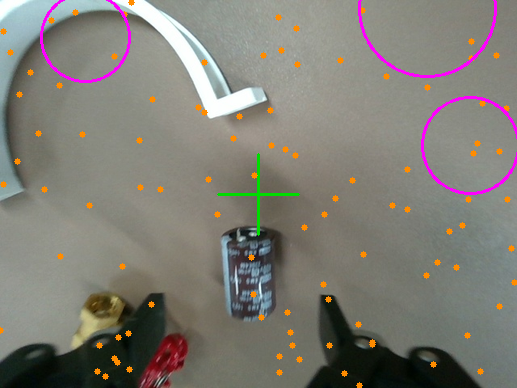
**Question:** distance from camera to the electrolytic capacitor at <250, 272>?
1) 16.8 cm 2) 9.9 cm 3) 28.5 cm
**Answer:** 1

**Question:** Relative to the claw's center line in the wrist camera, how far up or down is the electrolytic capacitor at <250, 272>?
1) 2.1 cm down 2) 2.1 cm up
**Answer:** 2

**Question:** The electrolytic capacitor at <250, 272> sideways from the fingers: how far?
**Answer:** 0.5 cm right

